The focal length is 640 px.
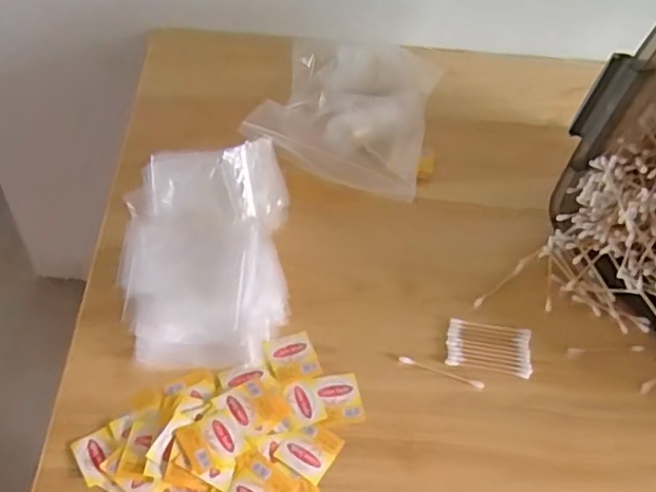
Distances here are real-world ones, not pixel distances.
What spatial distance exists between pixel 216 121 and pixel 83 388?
0.366 m

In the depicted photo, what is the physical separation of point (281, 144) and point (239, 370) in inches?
9.54

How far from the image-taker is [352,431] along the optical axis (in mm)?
499

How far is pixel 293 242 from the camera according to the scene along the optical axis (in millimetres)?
598

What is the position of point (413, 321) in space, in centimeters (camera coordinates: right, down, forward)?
(7.6, 6.7, 56.9)

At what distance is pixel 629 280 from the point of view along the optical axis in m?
0.596

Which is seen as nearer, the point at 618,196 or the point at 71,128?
the point at 618,196

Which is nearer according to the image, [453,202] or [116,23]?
[453,202]

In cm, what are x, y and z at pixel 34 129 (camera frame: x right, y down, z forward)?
(-42.4, -16.8, 92.6)

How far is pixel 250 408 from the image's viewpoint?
49.9 centimetres

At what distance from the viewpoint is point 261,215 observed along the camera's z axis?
0.578 m

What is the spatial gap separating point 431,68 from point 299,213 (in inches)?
11.19

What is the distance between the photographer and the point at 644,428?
0.521m

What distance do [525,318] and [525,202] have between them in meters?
0.132

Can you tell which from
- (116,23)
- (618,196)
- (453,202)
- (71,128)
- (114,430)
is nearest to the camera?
(114,430)

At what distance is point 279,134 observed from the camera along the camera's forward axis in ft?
2.139

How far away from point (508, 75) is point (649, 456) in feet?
1.585

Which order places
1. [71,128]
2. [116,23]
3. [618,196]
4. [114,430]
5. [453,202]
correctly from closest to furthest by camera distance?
[114,430]
[618,196]
[453,202]
[116,23]
[71,128]

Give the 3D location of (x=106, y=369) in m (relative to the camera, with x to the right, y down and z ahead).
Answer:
(-0.177, 0.098, 0.511)

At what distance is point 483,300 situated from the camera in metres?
0.587

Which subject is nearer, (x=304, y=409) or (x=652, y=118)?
(x=304, y=409)

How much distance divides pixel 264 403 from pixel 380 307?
139 mm

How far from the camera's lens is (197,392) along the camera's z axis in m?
0.506
